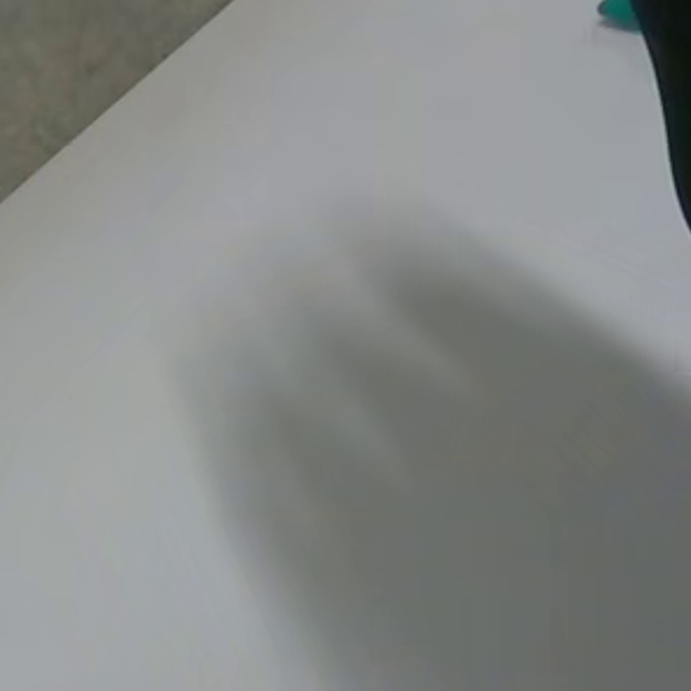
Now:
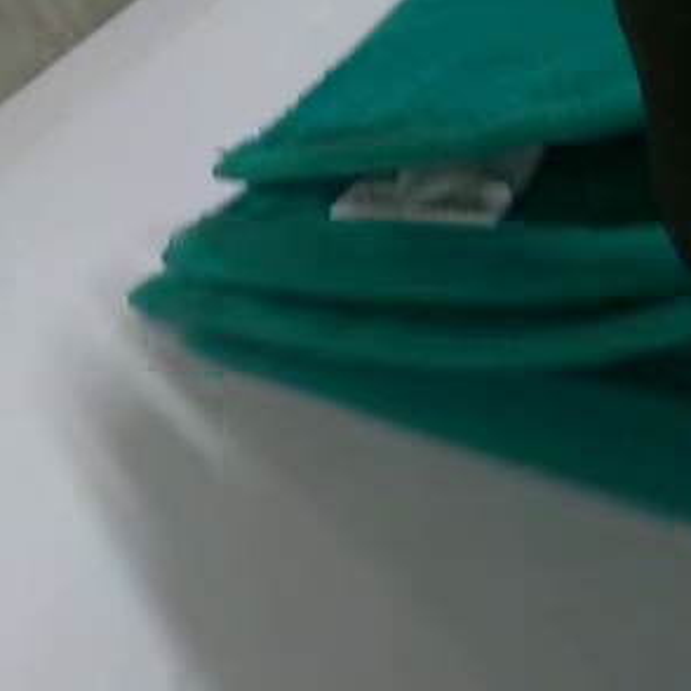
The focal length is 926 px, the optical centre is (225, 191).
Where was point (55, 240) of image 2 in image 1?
out of view
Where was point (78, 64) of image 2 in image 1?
out of view
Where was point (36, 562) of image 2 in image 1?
[580, 228]
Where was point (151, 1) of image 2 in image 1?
out of view
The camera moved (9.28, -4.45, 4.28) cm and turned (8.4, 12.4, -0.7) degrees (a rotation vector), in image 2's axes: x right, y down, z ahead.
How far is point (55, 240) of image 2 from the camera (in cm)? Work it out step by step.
Same point in image 1: out of view, so can't triangulate
Estimated depth ≈ 39.6 cm
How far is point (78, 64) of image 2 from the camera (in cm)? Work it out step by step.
Same point in image 1: out of view, so can't triangulate
Estimated depth ≈ 60.5 cm
